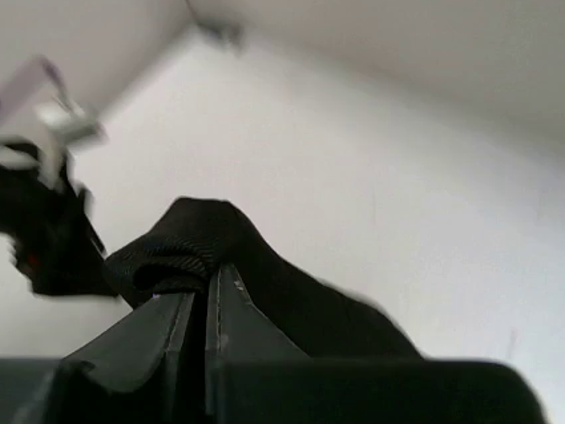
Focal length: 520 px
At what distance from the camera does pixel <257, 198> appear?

It's 70.0 centimetres away.

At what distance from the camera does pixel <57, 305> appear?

It's 69.5 centimetres away.

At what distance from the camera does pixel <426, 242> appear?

It's 60.0 centimetres away.

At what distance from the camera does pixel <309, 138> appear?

It's 73.4 centimetres away.

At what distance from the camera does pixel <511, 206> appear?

It's 59.7 centimetres away.

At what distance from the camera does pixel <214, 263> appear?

It's 14.0 centimetres away.

